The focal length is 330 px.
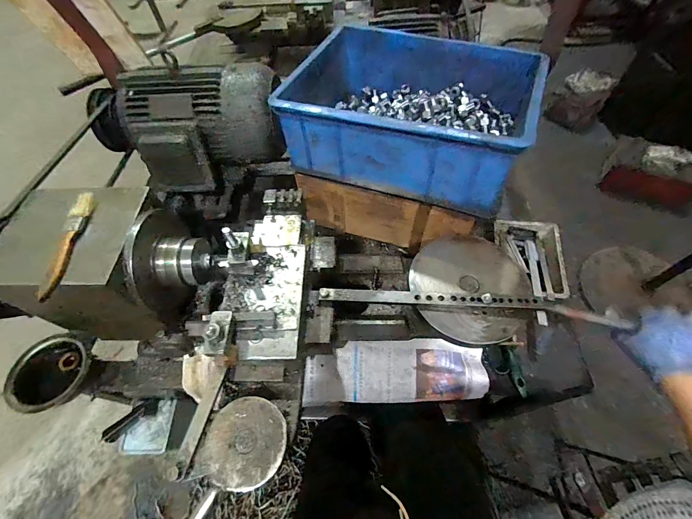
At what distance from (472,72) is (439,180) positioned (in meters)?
0.270

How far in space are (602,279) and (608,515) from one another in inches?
43.84

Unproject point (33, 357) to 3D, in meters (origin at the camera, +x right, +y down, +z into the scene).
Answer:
(-0.572, 0.180, 0.597)

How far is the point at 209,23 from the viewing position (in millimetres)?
1079

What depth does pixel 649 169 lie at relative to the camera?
1.632 m

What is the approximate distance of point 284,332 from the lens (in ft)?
1.433

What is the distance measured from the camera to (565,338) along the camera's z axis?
2.001 feet

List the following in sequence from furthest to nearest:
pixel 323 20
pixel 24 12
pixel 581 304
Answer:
pixel 581 304 → pixel 323 20 → pixel 24 12

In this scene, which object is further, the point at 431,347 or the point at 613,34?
the point at 613,34

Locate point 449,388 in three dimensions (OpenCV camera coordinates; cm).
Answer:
(17.8, 22.1, 55.7)

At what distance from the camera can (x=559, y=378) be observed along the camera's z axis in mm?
594

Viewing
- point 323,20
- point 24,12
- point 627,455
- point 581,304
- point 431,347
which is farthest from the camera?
point 581,304

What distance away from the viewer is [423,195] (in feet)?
1.862

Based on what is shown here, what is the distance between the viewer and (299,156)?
0.603 m

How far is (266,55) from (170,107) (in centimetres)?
78.4

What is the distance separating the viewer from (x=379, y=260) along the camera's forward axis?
575 mm

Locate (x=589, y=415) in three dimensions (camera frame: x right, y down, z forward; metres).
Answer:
(0.916, 0.587, 1.222)

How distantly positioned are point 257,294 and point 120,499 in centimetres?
125.5

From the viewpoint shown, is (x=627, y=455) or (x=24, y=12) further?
(x=627, y=455)

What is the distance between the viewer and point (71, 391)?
0.573 m

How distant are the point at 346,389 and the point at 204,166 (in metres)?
0.498

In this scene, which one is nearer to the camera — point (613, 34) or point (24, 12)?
point (24, 12)

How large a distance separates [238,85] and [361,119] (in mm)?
284
